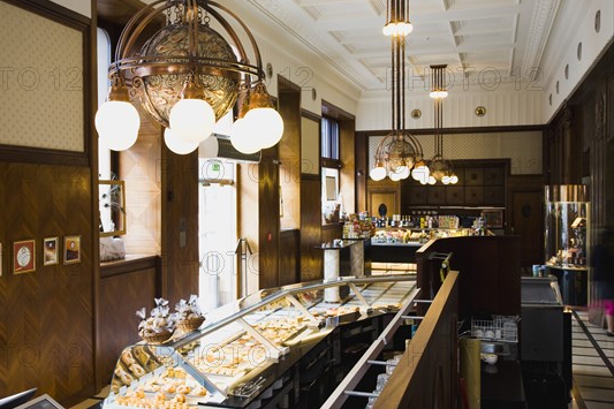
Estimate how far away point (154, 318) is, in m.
3.717
